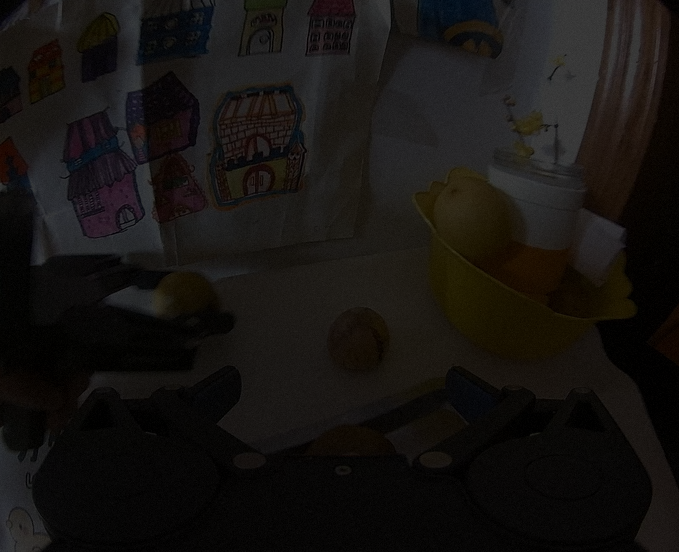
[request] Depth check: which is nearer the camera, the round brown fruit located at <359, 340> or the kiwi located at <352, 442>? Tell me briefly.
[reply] The kiwi is the nearer one.
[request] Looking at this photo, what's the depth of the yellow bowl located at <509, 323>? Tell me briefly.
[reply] Roughly 0.205 meters.
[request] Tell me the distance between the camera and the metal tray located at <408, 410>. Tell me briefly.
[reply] 0.212 meters or so.
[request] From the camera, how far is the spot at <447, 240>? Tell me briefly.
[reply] Approximately 0.201 meters.
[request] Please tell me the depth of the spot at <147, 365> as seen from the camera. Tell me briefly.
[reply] That's 0.150 meters.
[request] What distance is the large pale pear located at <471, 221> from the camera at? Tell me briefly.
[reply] Looks like 0.180 meters.
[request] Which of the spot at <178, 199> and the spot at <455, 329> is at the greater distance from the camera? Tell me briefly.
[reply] That's the spot at <455, 329>.
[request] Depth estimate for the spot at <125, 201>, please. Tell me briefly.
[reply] The spot at <125, 201> sits about 0.215 meters away.
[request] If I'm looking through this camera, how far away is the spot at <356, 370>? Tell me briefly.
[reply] I'd say 0.243 meters.
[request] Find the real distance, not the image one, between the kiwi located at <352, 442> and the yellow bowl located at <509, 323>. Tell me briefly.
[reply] Estimated: 0.137 meters.
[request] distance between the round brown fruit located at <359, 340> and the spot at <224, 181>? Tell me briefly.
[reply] Around 0.167 meters, point to point.
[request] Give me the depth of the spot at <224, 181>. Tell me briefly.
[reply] It's 0.239 meters away.
